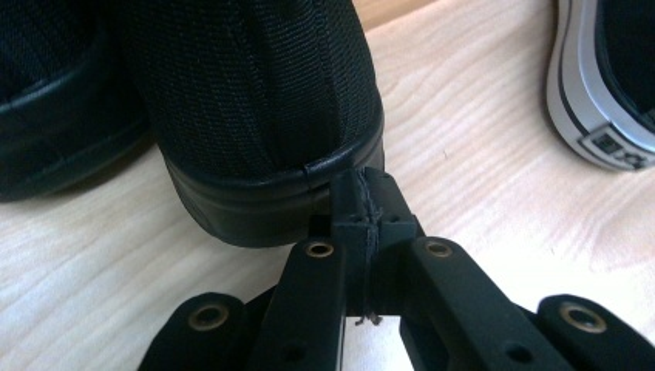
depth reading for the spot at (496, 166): 6.6 in.
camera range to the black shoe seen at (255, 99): 4.0 in.
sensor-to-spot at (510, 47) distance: 8.0 in.
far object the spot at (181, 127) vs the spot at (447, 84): The spot at (447, 84).
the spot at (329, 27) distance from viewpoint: 3.9 in.
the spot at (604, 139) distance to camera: 6.1 in.
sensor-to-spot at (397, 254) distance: 3.3 in.
